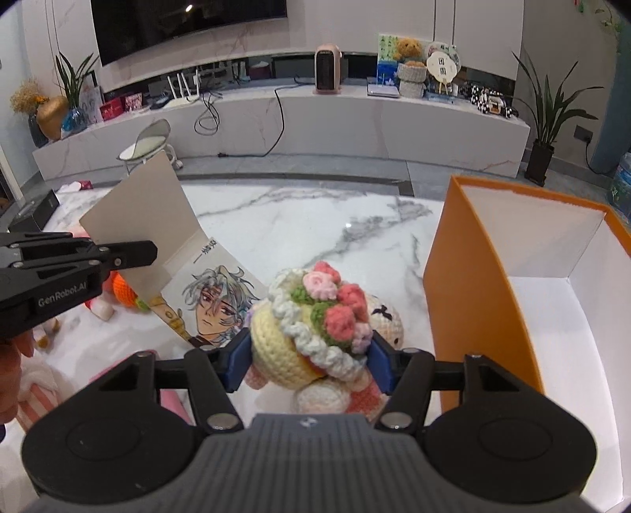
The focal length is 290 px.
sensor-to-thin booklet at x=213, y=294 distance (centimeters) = 23.1
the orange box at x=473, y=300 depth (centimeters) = 16.8
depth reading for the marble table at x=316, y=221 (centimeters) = 36.2
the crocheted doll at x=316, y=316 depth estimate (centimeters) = 11.7
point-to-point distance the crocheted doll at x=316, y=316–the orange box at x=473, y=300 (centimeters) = 11.4
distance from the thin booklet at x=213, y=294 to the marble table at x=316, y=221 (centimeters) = 17.5
